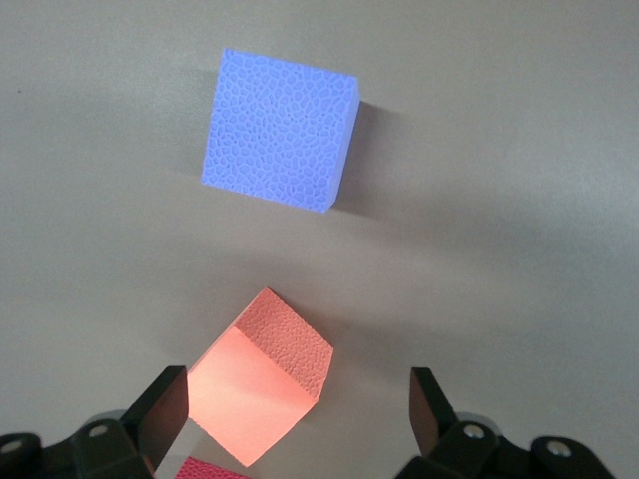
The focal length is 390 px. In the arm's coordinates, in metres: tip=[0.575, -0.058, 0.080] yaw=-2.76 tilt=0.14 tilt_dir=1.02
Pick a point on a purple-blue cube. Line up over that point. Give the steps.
Purple-blue cube: at (281, 131)
Where the gripper would land: (321, 318)
Error right in the image: about -0.008 m
Error up in the image: about 0.109 m
Image right, in the arm's axes = (cos(yaw), sin(yaw)) = (cos(-2.76), sin(-2.76)) = (-0.928, -0.372)
Image up, in the arm's axes = (-sin(yaw), cos(yaw)) = (0.372, -0.928)
Move = error right * image right + error up * image up = -0.008 * (-0.928, -0.372) + 0.109 * (0.372, -0.928) = (0.048, -0.098) m
Target = tip + move = (0.575, -0.058) + (0.048, -0.098) = (0.623, -0.156) m
Distance to move = sqrt(0.048^2 + (-0.098)^2) = 0.109 m
Already lined up (within 0.02 m)? 0.109 >= 0.02, so no
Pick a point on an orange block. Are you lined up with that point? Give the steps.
Orange block: at (262, 383)
Where the gripper would land: (321, 318)
Error right in the image: about -0.024 m
Error up in the image: about -0.014 m
Image right, in the arm's axes = (cos(yaw), sin(yaw)) = (cos(-2.76), sin(-2.76)) = (-0.928, -0.372)
Image up, in the arm's axes = (-sin(yaw), cos(yaw)) = (0.372, -0.928)
Move = error right * image right + error up * image up = -0.024 * (-0.928, -0.372) + (-0.014) * (0.372, -0.928) = (0.017, 0.022) m
Target = tip + move = (0.575, -0.058) + (0.017, 0.022) = (0.592, -0.036) m
Distance to move = sqrt(0.017^2 + 0.022^2) = 0.028 m
Lined up (within 0.02 m)? 0.028 >= 0.02, so no
